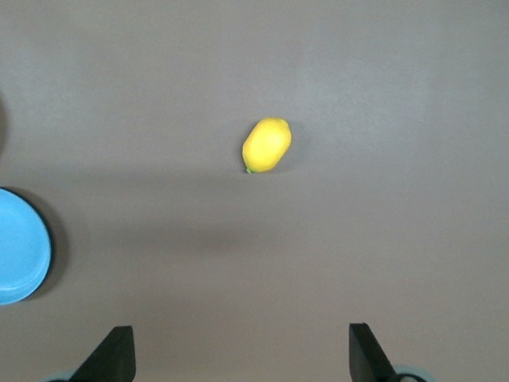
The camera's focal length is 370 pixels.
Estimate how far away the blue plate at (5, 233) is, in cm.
62.2
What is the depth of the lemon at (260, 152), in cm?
53.8
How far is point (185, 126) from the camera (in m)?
0.569
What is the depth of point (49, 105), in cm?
57.1
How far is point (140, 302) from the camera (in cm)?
61.8
